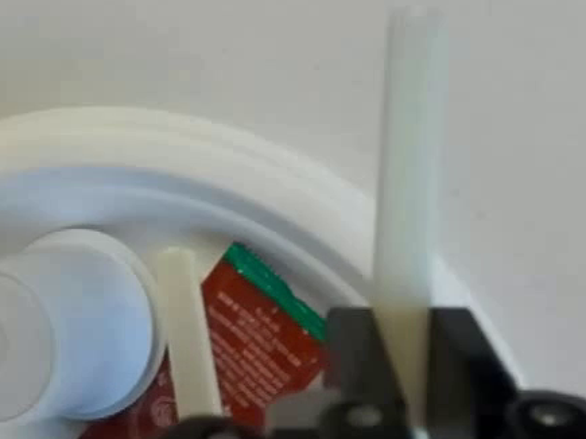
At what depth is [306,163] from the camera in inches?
9.86

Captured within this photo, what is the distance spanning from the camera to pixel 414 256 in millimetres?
173

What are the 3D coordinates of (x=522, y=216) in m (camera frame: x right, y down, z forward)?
(0.055, -0.001, 0.245)

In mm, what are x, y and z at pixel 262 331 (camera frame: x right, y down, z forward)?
(-8, 28, 245)

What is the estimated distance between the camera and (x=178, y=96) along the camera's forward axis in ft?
0.842

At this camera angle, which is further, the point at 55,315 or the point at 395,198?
the point at 55,315

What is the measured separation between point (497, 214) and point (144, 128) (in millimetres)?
90

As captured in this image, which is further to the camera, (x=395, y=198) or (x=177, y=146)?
(x=177, y=146)

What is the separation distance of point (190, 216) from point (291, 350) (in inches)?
1.68

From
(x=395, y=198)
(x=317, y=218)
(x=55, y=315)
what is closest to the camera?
(x=395, y=198)

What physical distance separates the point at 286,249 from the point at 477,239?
47 mm

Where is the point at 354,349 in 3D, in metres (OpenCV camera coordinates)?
(0.009, 0.020, 0.152)

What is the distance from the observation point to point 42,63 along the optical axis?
26.2 centimetres

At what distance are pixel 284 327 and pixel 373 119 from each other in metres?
0.056

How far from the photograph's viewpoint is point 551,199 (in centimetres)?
24.4

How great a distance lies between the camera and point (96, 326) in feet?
0.759

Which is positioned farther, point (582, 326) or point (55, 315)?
point (582, 326)

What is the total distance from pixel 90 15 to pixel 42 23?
0.045ft

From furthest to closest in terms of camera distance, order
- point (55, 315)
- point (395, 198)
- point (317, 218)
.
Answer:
1. point (317, 218)
2. point (55, 315)
3. point (395, 198)

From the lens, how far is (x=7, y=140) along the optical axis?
25.1 cm

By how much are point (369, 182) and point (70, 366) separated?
0.087 m

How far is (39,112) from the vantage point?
26.1 cm

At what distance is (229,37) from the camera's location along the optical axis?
25.4 cm
